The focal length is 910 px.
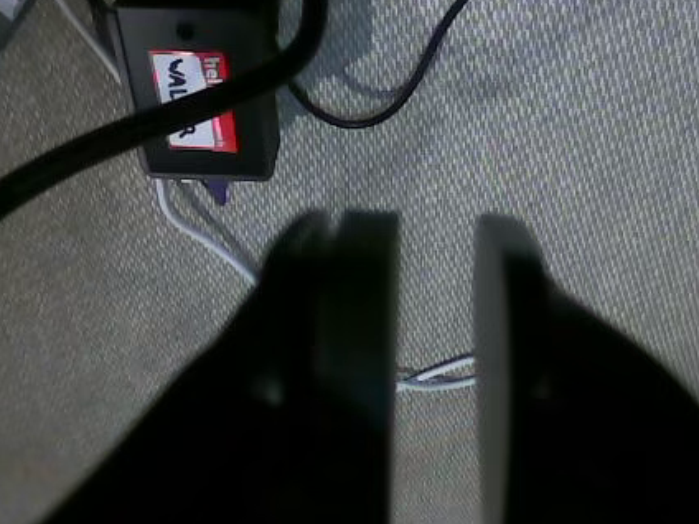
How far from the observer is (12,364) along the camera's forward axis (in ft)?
2.847

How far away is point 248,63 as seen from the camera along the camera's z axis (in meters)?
0.598

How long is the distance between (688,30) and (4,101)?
48.1cm

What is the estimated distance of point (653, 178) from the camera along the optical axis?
2.303 ft

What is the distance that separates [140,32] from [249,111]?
82 millimetres

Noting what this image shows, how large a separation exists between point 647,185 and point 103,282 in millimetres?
460

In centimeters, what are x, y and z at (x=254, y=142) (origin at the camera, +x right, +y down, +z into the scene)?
(-6.2, -7.9, 63.5)

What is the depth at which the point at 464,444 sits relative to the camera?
0.929 meters

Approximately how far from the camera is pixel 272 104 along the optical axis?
635 mm

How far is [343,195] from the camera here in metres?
0.727

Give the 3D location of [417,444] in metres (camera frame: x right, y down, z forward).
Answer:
(0.073, 0.192, 0.932)

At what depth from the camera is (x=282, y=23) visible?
62.4 centimetres

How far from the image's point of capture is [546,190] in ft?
2.344

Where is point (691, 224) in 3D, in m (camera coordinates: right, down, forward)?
(0.281, -0.030, 0.727)

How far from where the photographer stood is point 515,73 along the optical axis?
0.655 metres
